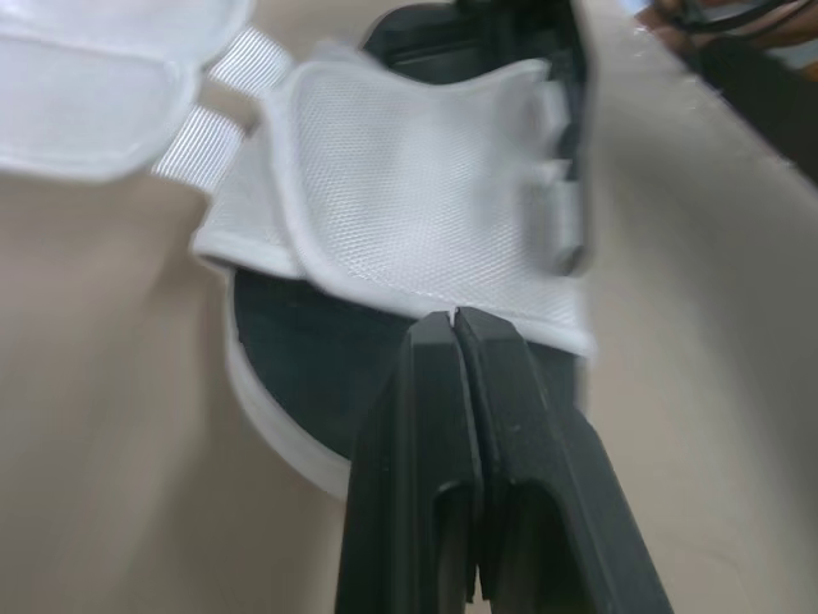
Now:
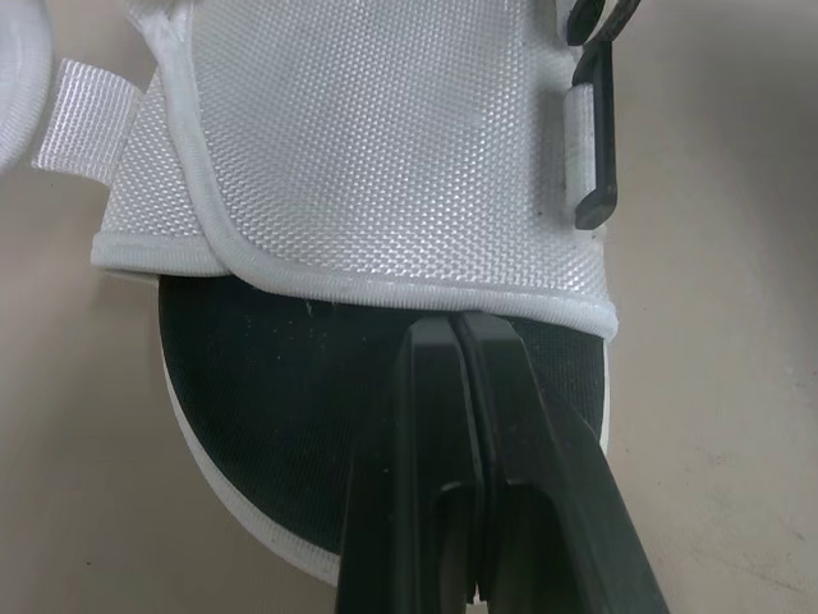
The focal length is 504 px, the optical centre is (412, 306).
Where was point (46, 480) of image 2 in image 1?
[153, 459]
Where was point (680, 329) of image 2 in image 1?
[639, 365]
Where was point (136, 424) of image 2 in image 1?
[228, 417]
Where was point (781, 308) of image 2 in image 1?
[706, 355]
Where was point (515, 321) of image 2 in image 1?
[533, 346]
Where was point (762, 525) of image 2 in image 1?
[704, 498]
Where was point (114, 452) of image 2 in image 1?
[211, 438]
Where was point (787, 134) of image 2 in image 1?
[701, 238]
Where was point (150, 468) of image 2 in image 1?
[245, 451]
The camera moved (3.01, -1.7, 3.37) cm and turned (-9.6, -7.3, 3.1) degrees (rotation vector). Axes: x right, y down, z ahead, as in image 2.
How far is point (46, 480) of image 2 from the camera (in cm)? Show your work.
In image 1: (153, 459)
Lens distortion: small
Corrected for the turn = (153, 459) rotated by (9.6, 7.3, -3.1) degrees = (243, 376)
Disparity in x = 243 - 46 = 197 px
Pixels from centre = 243 - 412 = -169 px
Depth = (focal length * move right - pixels from centre * move ahead) / disparity = (504 * 3.01 - (-169) * 3.37) / 197 = (1517.04 - (-569.53)) / 197 = 2086.57 / 197 = 10.6 cm
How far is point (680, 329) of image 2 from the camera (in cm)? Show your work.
In image 1: (639, 365)
Lens distortion: small
Corrected for the turn = (639, 365) rotated by (9.6, 7.3, -3.1) degrees = (721, 266)
Disparity in y = 266 - 329 = -63 px
Pixels from centre = 266 - 306 = -40 px
Depth = (focal length * move down - pixels from centre * move ahead) / disparity = (504 * (-1.7) - (-40) * 3.37) / (-63) = (-856.8 - (-134.8)) / (-63) = -722 / (-63) = 11.5 cm
